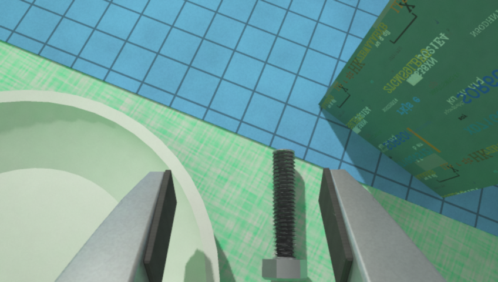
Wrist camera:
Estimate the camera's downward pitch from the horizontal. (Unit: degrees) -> 72°
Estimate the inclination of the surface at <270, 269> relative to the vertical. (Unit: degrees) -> 30°
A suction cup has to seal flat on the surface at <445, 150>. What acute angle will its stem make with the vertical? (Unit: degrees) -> 90°
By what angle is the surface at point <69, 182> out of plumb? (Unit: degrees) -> 90°
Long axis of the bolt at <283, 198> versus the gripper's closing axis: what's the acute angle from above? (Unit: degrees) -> 88°
